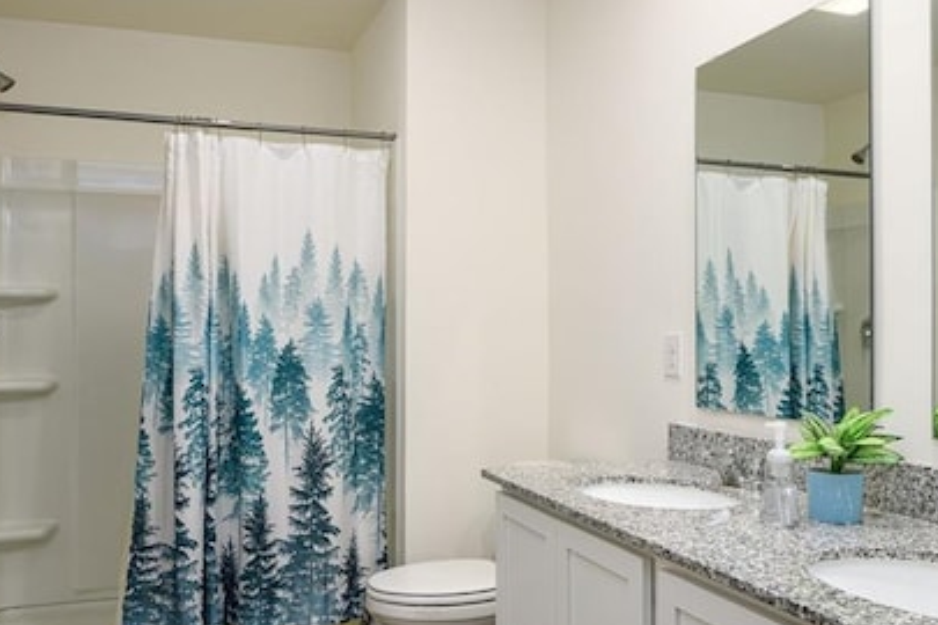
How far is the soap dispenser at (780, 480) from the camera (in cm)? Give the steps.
Edges: (780, 420), (780, 525)
Real span ≈ 20.5 cm
Span in pixels = 525 − 420 = 105 px
Focal length ≈ 850 px
Depth = focal length × real span ÷ span in pixels = 850 × 20.5 ÷ 105 = 166.0 cm
